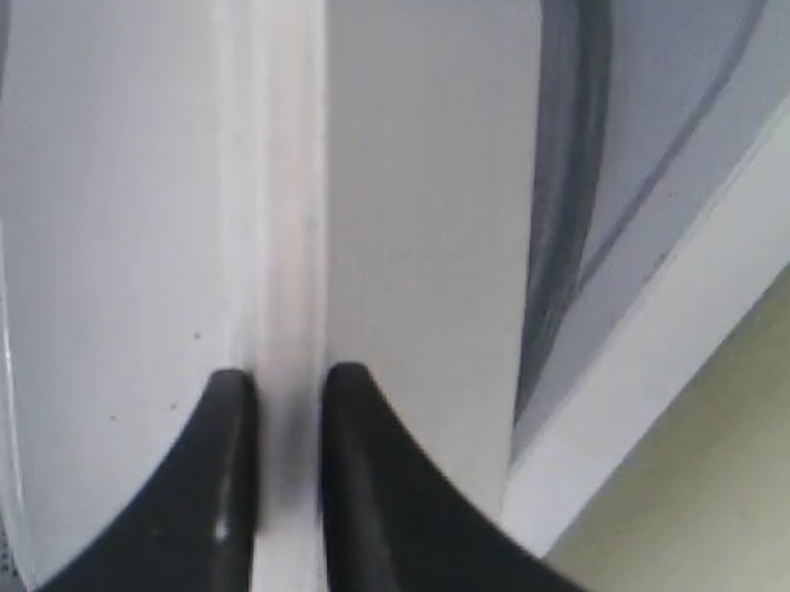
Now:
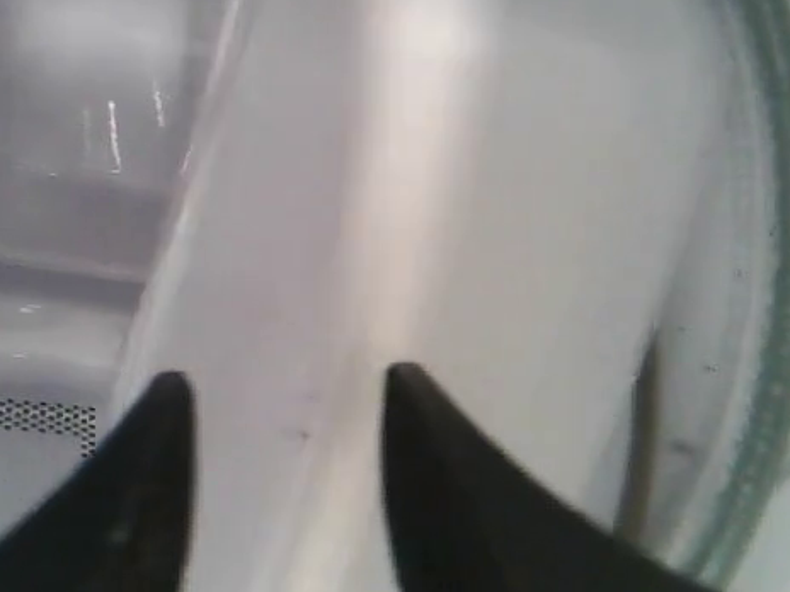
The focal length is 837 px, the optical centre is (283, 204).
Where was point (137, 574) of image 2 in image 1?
on the gripper
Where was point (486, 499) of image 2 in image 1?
on the gripper
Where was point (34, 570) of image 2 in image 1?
on the gripper
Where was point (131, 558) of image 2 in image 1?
on the gripper
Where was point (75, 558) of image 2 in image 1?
on the gripper
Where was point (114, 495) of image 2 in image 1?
on the gripper
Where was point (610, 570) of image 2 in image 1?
on the gripper
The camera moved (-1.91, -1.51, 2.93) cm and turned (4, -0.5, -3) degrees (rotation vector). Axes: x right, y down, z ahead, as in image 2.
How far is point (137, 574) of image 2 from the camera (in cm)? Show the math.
Match in image 1: it moves with the camera, so can't triangulate
Depth by eye ≈ 9.2 cm
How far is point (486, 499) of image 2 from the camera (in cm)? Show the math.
Match in image 1: it moves with the camera, so can't triangulate
Depth by eye ≈ 8.1 cm
